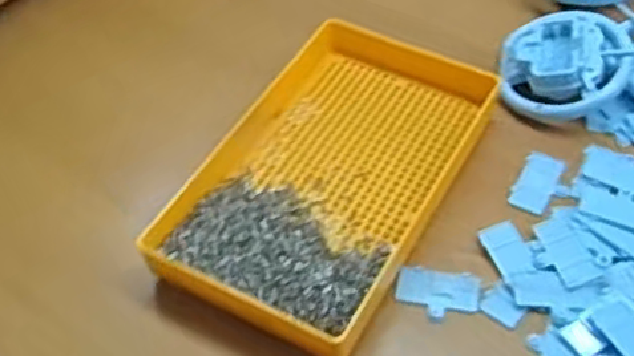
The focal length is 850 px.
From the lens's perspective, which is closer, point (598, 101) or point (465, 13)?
point (598, 101)

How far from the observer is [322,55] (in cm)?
67.4

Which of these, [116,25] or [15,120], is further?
[116,25]

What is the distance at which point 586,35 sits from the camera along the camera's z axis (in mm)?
640

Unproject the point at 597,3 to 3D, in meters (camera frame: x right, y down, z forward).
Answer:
(0.232, -0.145, 0.689)

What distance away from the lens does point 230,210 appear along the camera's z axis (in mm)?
579

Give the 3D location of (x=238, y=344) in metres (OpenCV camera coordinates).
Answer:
(-0.048, 0.103, 0.535)

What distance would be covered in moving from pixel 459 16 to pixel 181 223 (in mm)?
325

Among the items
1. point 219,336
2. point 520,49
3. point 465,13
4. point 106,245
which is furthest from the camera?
point 465,13

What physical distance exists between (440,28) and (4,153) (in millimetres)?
366

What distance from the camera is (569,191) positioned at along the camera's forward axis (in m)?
0.595

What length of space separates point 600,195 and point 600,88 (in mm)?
90

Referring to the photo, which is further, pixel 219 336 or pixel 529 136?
pixel 529 136

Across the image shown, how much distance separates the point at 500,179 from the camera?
60.5 centimetres

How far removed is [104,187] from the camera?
2.080 ft

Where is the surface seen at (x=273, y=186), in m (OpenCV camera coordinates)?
(-0.030, 0.006, 0.595)

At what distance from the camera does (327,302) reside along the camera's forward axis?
0.516m

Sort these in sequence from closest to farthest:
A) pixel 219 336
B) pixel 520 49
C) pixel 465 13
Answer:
pixel 219 336 < pixel 520 49 < pixel 465 13

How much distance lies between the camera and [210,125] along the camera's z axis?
684mm

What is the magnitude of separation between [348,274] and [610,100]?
0.855 ft

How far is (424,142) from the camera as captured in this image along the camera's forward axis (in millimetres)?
619

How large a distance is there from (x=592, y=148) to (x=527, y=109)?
0.183 feet

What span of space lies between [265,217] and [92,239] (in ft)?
0.401
